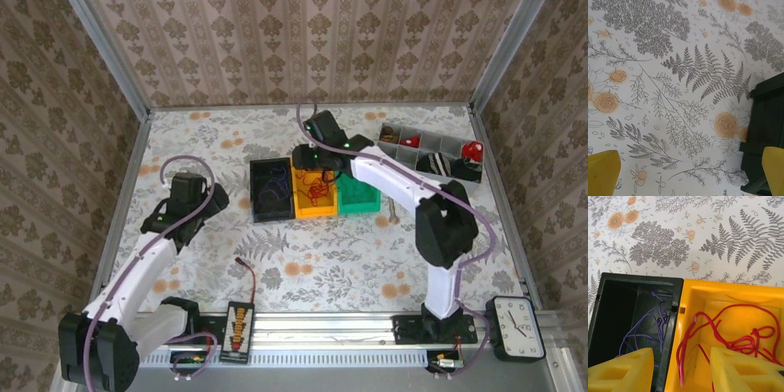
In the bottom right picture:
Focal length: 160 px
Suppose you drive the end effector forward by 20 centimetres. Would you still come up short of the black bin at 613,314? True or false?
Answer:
False.
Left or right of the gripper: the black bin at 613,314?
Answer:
Left.
